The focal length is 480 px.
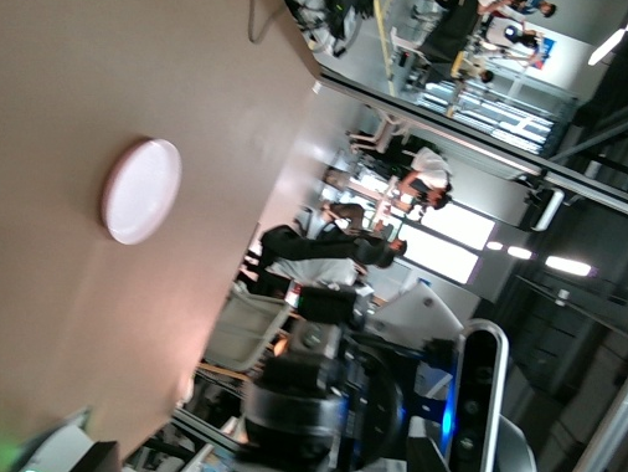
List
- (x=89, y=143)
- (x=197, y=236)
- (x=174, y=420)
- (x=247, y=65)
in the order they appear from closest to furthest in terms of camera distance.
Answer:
1. (x=89, y=143)
2. (x=247, y=65)
3. (x=197, y=236)
4. (x=174, y=420)

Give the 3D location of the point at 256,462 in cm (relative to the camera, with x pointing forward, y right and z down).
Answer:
(22.5, -2.8, 10.9)

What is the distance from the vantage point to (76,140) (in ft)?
2.09

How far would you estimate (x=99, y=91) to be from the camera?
0.64 m

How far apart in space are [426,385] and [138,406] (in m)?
1.17

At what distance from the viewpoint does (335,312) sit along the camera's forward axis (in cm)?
27.6

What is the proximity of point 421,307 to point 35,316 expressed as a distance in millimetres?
630

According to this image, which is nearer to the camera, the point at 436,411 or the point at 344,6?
the point at 436,411

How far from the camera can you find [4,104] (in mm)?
513

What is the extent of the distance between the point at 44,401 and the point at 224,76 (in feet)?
2.25

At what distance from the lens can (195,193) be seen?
104.5 centimetres

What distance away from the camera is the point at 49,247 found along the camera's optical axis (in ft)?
2.20

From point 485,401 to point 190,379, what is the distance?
150.0 centimetres

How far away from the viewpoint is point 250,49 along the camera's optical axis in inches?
39.60

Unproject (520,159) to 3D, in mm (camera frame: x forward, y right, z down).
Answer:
(1308, 549, -202)

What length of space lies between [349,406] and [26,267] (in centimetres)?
55.7

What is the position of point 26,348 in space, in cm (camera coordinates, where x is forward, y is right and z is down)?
(71.1, -44.1, 17.2)

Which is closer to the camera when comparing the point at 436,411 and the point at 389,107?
the point at 436,411

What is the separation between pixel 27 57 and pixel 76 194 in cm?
21.1

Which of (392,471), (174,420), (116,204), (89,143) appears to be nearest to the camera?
(392,471)

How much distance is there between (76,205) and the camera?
689 mm

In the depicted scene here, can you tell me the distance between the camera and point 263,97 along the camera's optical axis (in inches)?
46.68

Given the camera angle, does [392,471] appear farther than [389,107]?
No
